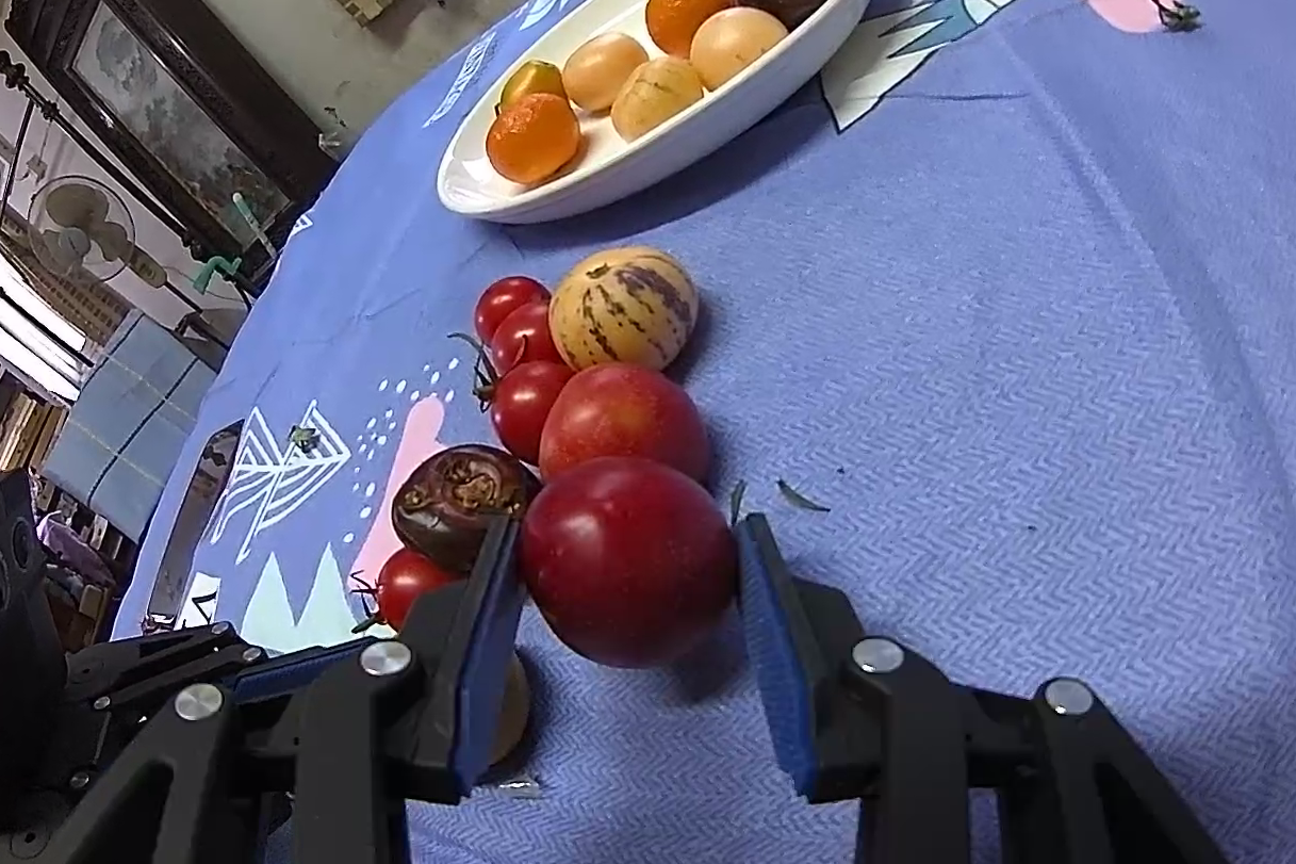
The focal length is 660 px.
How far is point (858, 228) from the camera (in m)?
0.17
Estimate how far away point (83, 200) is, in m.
1.49
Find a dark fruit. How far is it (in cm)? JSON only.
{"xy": [627, 554], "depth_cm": 10.4}
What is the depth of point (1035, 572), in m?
0.10
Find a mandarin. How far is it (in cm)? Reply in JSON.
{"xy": [686, 1], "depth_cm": 25.8}
